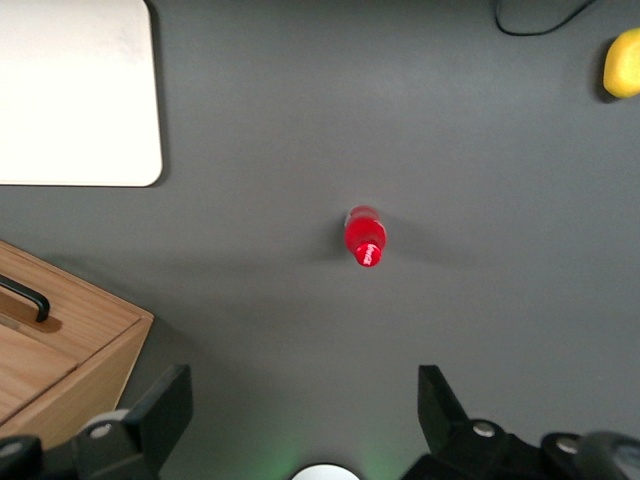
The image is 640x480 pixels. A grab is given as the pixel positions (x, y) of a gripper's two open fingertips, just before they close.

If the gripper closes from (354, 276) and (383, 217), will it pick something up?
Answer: Yes

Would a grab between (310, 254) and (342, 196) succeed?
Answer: No

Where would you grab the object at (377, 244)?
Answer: [[341, 249], [391, 235]]

